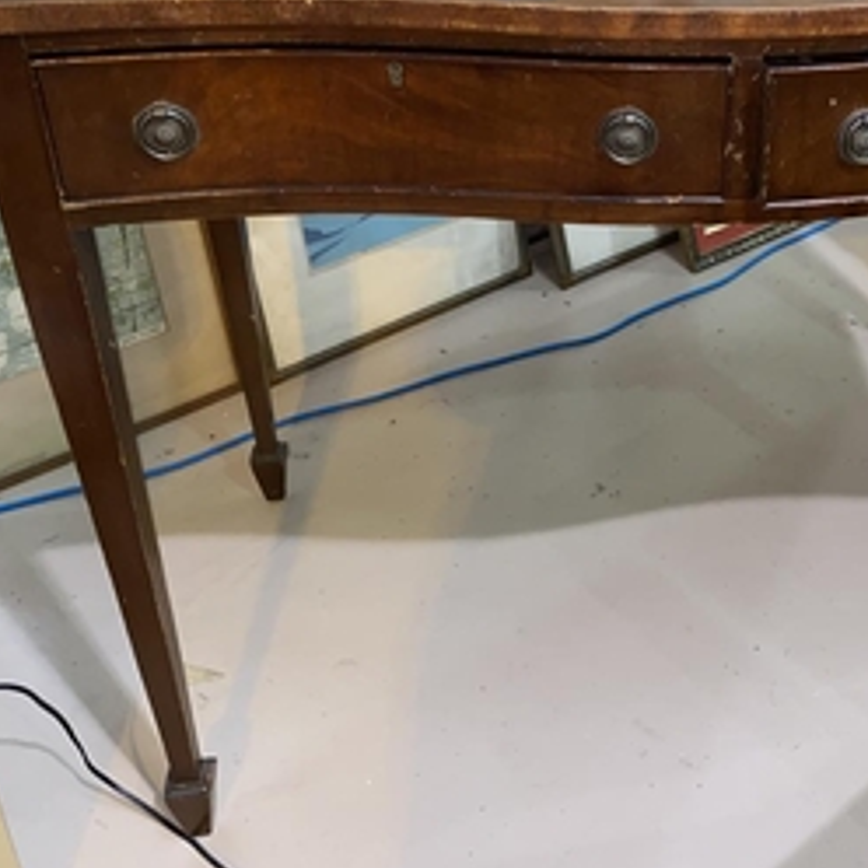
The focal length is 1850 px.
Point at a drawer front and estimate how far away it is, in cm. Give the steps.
Position in the image: (386, 127)
Edges: (50, 120), (722, 127)
Span in pixels = sqrt((722 - 50)^2 + (127 - 120)^2) = 672 px
Actual span: about 44.3 cm
Depth = focal length * actual span / span in pixels = 1850 * 44.3 / 672 = 122.0 cm
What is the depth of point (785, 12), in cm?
117.3
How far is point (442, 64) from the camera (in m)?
1.203
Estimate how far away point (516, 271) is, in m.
2.291
